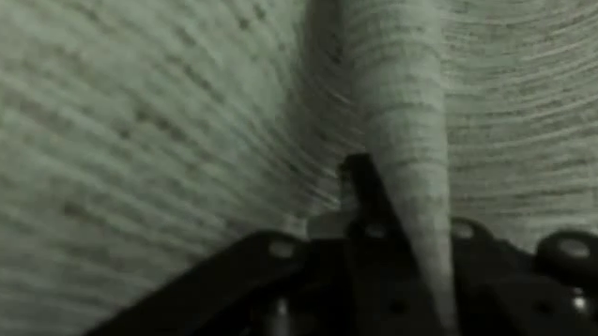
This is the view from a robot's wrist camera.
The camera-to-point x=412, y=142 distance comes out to 13 cm.
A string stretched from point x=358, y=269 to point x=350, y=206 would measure 4 cm.
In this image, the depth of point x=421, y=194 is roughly 13 cm.
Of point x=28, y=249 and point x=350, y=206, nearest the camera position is point x=28, y=249.
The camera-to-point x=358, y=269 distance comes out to 11 cm.
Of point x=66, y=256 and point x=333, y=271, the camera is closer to point x=66, y=256.
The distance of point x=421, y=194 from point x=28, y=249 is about 7 cm.
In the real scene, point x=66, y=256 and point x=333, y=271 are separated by 5 cm, point to point.
